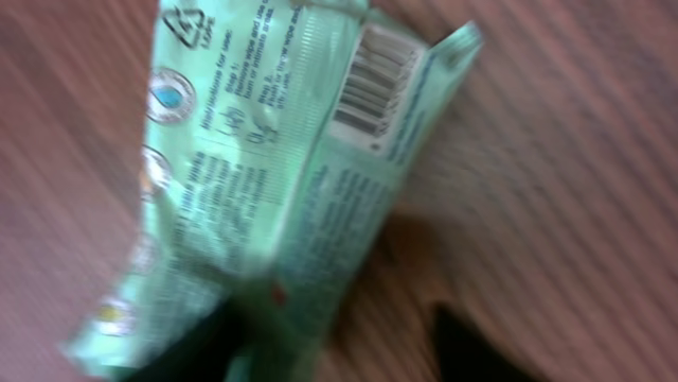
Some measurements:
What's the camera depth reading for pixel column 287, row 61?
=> 86 millimetres.
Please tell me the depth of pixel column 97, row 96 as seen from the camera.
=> 109 millimetres.
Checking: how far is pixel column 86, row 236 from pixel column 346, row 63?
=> 107 millimetres.
